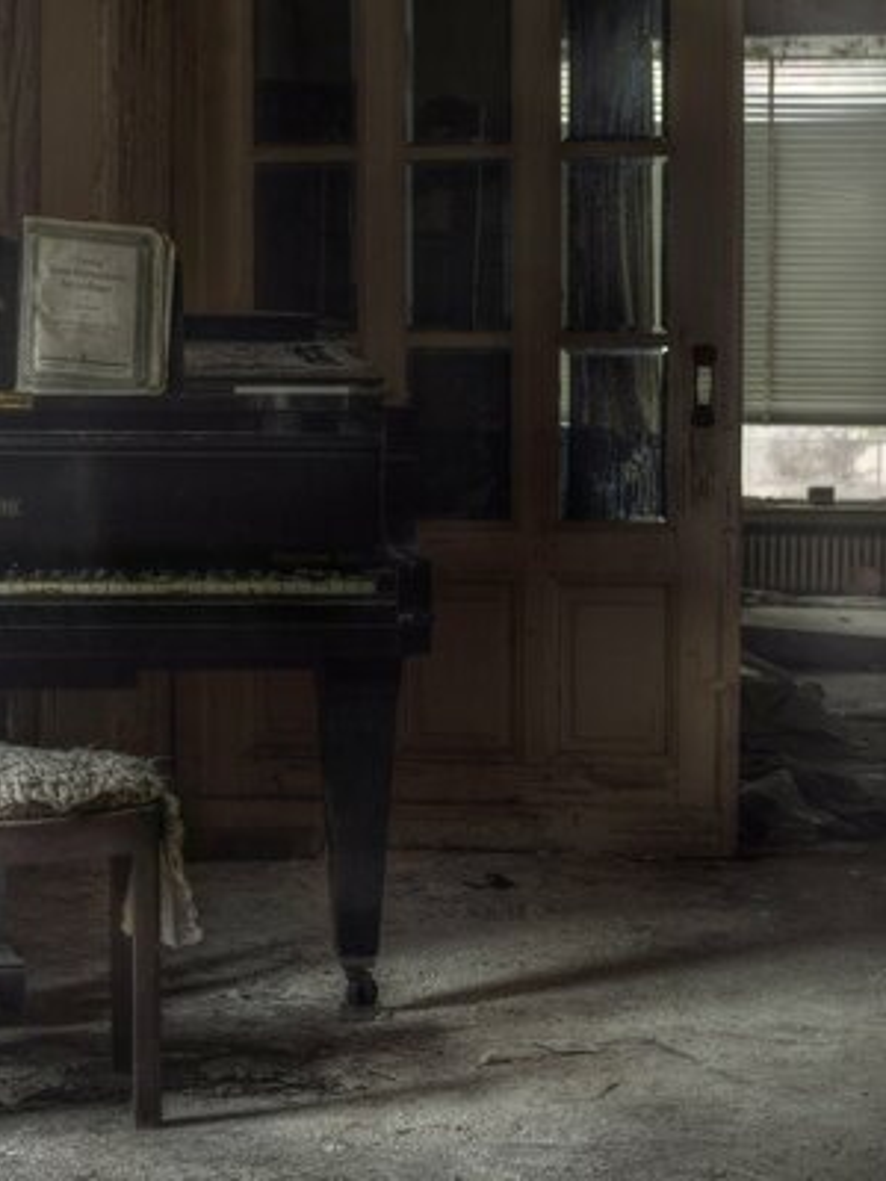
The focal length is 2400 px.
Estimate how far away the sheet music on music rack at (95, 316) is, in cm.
401.6
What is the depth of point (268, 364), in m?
4.164
